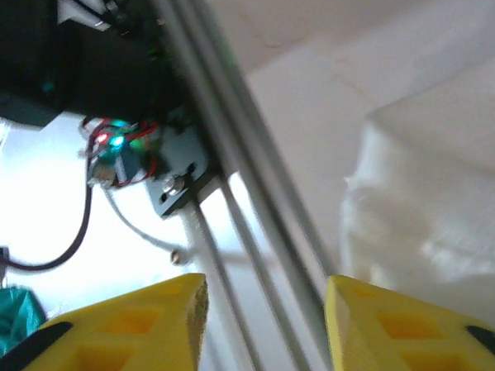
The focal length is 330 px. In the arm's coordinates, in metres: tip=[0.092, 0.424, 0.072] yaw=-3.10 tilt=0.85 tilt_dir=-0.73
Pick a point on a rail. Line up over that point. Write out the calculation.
Rail: at (248, 182)
Spot straight below the gripper: (358, 260)
Gap right in the image ≈ -0.067 m
Gap up in the image ≈ 0.037 m
Image right, in the arm's axes = (cos(yaw), sin(yaw)) = (cos(-3.10), sin(-3.10)) = (-0.999, -0.042)
Image up, in the arm's axes = (-sin(yaw), cos(yaw)) = (0.042, -0.999)
Move = gap right × image right + gap up × image up = -0.067 × (-0.999, -0.042) + 0.037 × (0.042, -0.999) = (0.068, -0.034) m
New position = tip + move = (0.092, 0.424) + (0.068, -0.034) = (0.160, 0.390) m
Distance to move = √(0.068² + (-0.034)²) = 0.076 m
Lined up before moving (within 0.02 m)? 0.076 ≥ 0.02, so no
